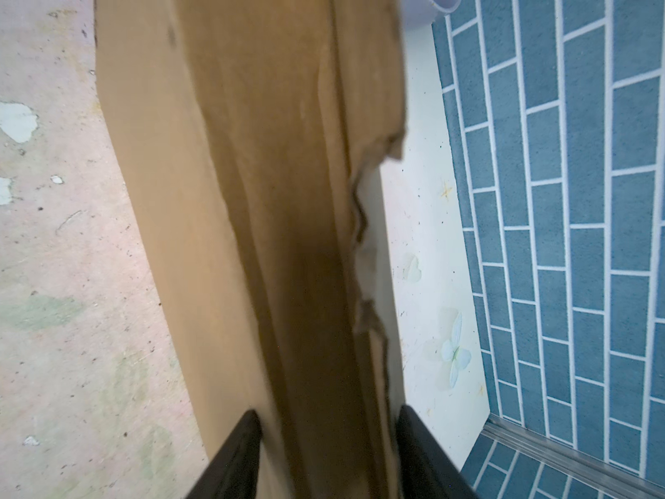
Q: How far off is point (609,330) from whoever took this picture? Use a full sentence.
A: The estimated depth of point (609,330) from the camera is 41.9 cm.
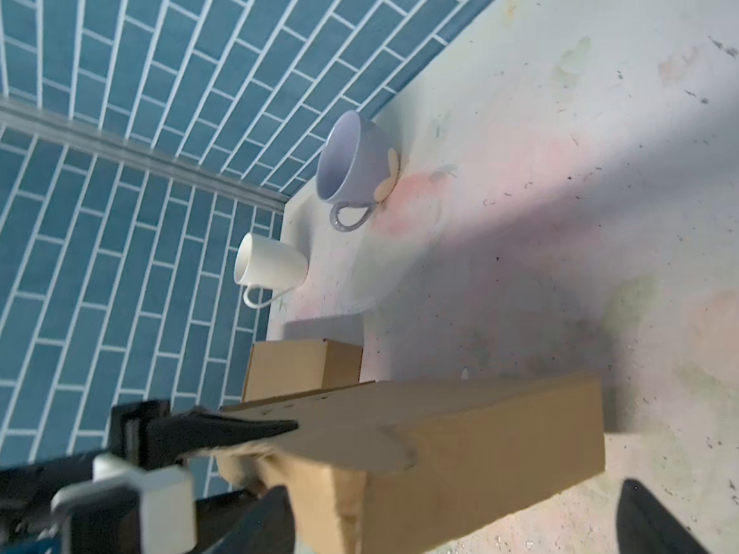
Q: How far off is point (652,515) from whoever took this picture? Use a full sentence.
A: The estimated depth of point (652,515) from the camera is 7.3 cm.
